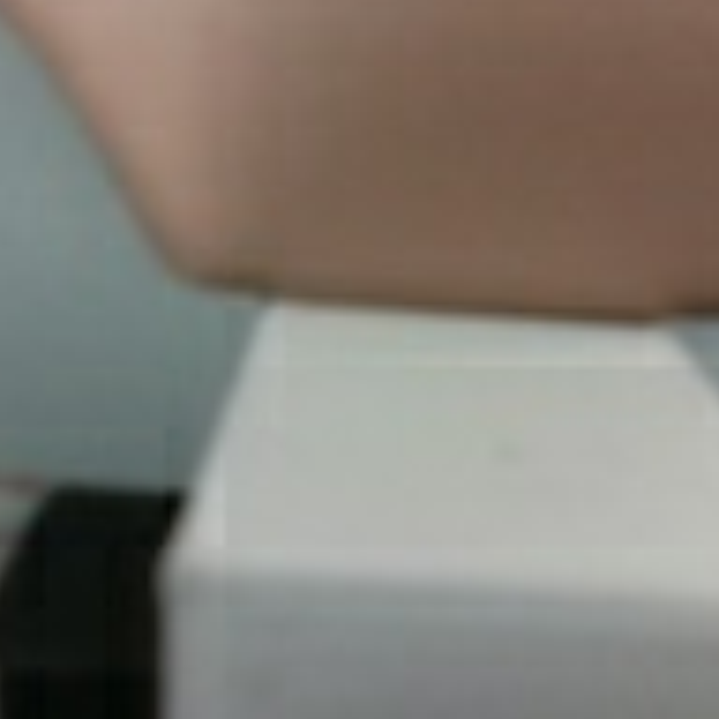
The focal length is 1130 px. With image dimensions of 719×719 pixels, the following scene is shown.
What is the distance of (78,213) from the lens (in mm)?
137

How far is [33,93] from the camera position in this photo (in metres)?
0.13

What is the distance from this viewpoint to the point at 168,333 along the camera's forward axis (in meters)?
0.14

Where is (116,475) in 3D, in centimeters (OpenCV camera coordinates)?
(-3.0, 1.5, 14.4)

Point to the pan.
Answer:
[453,116]

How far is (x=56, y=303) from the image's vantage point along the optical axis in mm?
140

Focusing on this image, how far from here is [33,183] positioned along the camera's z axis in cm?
13.6

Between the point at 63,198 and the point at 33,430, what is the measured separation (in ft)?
0.10

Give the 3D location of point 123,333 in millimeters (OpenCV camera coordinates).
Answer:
(-29, -3, 140)

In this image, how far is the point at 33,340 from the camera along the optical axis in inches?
5.54

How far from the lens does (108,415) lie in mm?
143

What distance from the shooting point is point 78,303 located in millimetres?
140
